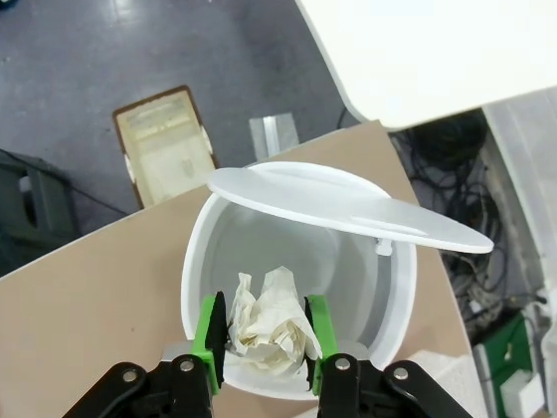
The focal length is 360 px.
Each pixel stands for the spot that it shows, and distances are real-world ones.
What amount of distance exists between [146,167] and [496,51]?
100.4 cm

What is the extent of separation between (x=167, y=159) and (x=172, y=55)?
1.479 feet

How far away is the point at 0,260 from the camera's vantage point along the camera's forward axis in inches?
20.28

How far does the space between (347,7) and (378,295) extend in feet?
1.096

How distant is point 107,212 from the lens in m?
1.139

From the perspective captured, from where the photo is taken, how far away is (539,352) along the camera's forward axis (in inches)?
48.15

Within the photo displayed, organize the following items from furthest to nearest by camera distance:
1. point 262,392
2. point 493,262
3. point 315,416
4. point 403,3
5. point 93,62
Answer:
point 493,262
point 93,62
point 403,3
point 315,416
point 262,392

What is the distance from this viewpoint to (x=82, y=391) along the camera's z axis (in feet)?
0.943

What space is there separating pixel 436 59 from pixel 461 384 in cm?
36.0

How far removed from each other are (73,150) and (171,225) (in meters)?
1.072

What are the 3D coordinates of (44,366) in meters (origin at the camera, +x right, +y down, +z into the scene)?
(-0.234, 0.157, 0.284)

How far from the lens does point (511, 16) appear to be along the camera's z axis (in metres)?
0.425

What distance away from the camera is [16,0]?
1.182 m

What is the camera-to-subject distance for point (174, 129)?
1117mm

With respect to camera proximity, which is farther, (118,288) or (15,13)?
(15,13)

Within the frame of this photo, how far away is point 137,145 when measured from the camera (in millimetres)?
1070

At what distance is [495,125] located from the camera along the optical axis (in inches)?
49.34

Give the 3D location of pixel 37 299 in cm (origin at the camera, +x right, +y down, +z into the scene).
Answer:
(-23.6, 8.7, 29.1)

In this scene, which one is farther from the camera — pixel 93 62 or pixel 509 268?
pixel 509 268

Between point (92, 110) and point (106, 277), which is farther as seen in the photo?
point (92, 110)

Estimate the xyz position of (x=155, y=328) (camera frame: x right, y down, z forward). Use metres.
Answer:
(-0.112, 0.109, 0.306)

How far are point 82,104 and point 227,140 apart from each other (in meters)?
0.577

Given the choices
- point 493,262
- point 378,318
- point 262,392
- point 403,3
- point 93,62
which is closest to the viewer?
point 262,392
